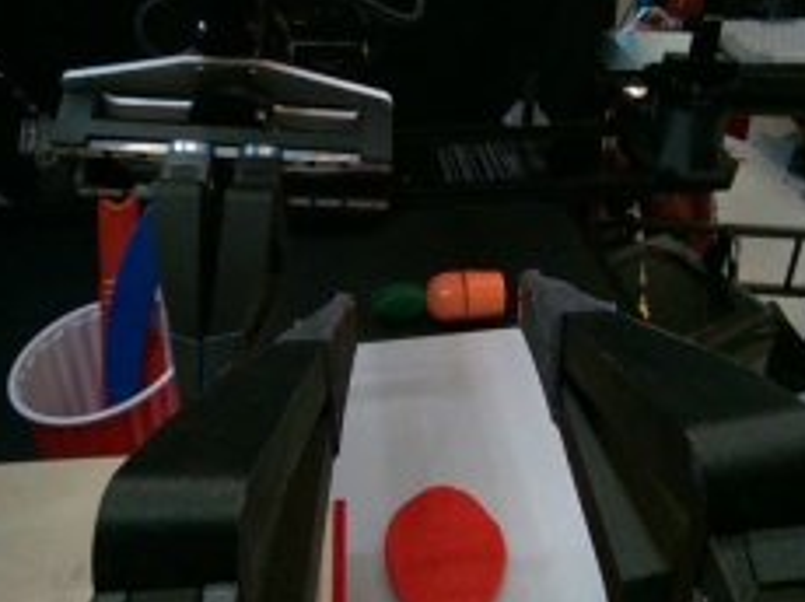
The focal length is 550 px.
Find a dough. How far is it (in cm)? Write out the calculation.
Position in the image: (442, 551)
Opposite edges: (386, 558), (505, 558)
Apparent size = 505 - 386 = 119 px
Actual size ≈ 7.6 cm
Distance from the camera = focal length · actual size / apparent size = 550 · 7.6 / 119 = 35.1 cm
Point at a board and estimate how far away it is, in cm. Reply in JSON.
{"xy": [505, 453], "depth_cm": 41.8}
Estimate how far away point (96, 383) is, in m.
0.372
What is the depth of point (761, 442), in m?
0.073
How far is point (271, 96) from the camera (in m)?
0.247
